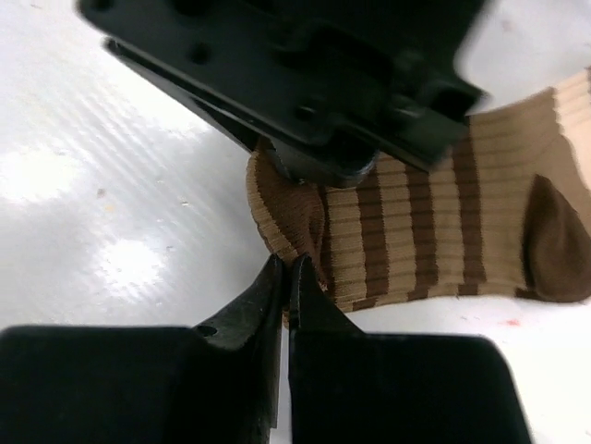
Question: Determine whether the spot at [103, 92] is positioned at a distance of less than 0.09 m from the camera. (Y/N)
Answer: N

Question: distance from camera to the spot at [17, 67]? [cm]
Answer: 14.5 cm

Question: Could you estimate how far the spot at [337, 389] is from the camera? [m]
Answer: 0.031 m

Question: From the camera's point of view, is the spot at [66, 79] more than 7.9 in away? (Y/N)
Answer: N

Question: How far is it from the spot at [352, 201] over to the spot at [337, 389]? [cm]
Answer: 13.4 cm

